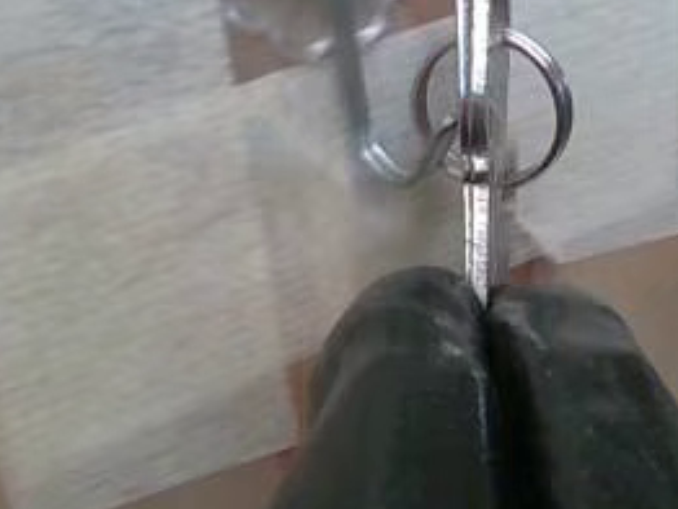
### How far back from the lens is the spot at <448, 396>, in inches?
2.8 inches

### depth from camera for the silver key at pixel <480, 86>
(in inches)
4.4 inches

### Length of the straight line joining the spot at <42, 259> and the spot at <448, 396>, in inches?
2.0 inches

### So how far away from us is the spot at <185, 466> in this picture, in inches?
4.7 inches

